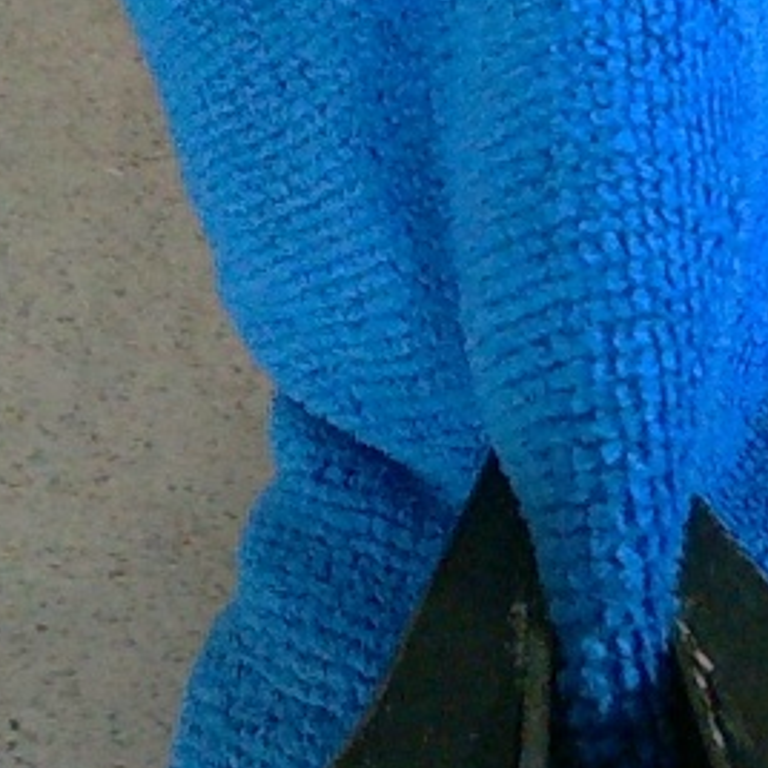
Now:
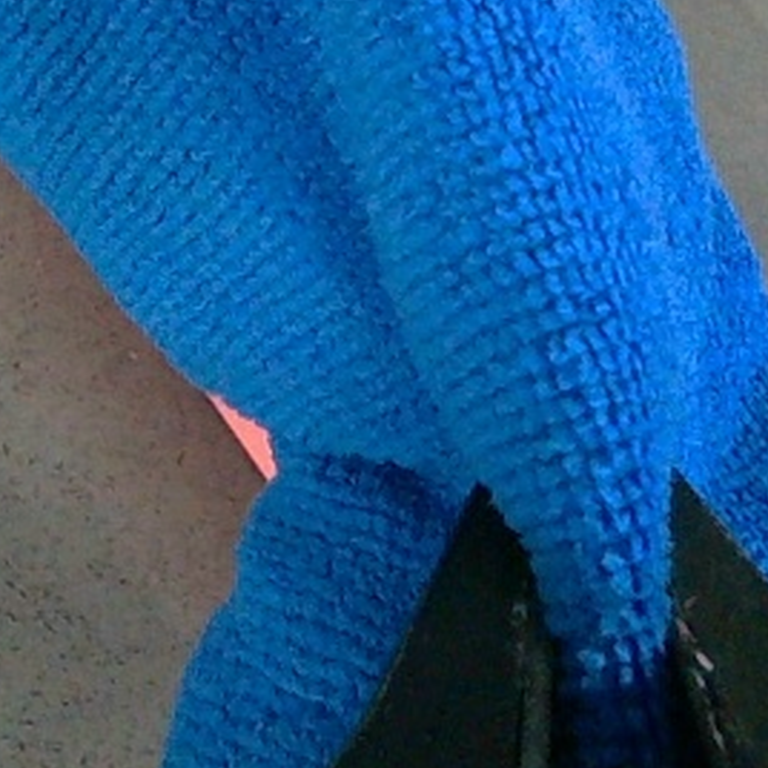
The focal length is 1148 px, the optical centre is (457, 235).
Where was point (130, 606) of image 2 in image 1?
hidden
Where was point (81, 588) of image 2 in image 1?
hidden
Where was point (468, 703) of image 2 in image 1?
on the gripper
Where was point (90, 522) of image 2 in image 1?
hidden
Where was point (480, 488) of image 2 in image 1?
on the gripper
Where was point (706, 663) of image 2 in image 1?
on the gripper
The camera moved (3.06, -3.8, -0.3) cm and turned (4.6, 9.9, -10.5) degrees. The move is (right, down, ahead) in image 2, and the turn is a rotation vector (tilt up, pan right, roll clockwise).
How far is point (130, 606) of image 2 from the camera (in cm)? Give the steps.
In image 1: hidden, so can't triangulate
Estimated depth: about 41.1 cm
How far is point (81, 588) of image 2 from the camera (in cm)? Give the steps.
In image 1: hidden, so can't triangulate
Estimated depth: about 40.4 cm
